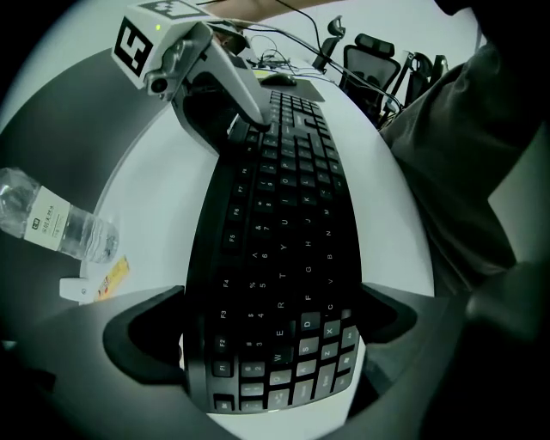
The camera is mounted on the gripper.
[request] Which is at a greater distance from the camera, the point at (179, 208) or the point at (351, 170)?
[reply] The point at (351, 170)
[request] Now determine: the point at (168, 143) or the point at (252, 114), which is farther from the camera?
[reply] The point at (168, 143)
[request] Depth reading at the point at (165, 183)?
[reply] 16.1 cm
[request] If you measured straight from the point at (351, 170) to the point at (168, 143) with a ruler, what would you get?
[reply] 34.9 cm
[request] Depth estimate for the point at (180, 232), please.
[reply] 13.5 cm
